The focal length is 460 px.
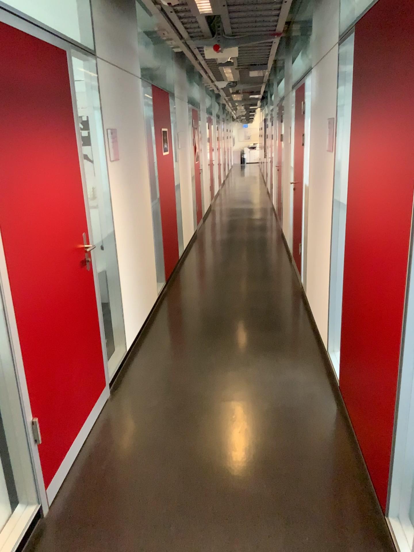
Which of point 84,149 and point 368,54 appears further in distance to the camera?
point 84,149

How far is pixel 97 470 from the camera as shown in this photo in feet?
7.78

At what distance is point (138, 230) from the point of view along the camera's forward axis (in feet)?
13.1

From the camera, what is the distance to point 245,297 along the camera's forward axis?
482cm

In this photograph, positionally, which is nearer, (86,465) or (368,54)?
(368,54)

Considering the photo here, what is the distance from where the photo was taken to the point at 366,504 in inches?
81.8

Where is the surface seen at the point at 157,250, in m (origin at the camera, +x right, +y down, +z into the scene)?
(-0.51, -0.21, 4.82)

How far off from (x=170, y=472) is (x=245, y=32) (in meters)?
3.00

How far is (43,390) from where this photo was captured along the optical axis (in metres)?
2.09

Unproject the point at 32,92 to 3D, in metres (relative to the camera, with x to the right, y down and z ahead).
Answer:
(-0.77, -0.78, 2.03)

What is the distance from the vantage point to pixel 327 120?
10.6 feet

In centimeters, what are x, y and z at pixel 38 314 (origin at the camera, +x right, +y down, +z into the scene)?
(-74, 20, 205)

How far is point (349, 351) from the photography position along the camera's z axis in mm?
2607

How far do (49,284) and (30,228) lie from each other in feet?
1.03

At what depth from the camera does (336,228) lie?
2857 millimetres

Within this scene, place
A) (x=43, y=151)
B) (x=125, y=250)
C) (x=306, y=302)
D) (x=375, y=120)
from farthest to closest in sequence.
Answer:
(x=306, y=302) → (x=125, y=250) → (x=43, y=151) → (x=375, y=120)

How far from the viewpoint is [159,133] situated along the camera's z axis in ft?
15.9

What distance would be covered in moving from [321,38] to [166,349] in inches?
102

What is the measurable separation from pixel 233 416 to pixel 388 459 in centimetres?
109

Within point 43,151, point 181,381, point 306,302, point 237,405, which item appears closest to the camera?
point 43,151

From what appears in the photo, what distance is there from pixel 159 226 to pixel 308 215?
1.60m

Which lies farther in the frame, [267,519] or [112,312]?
[112,312]

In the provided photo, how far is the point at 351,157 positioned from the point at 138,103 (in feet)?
7.47
